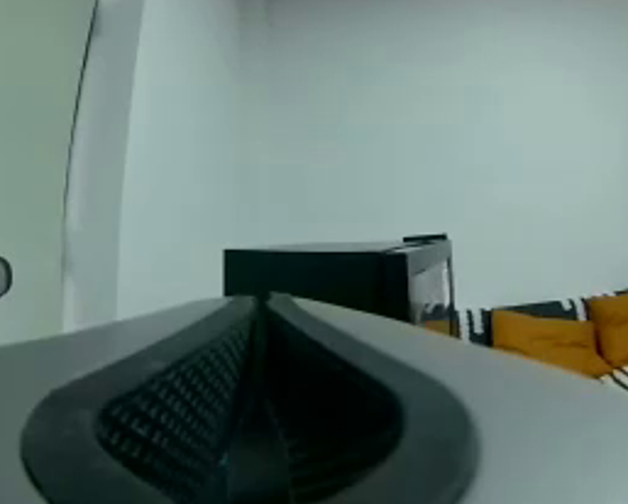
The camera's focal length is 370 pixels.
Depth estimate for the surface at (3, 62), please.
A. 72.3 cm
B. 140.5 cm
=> A.
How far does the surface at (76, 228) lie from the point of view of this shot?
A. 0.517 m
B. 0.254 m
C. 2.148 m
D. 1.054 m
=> D.
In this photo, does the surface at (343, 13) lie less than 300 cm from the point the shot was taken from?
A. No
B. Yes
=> B.
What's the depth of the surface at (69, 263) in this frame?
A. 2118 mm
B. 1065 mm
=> B.
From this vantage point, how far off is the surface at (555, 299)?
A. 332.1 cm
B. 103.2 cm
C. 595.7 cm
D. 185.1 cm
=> D.
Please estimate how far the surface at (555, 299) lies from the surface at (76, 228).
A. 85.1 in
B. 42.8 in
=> A.
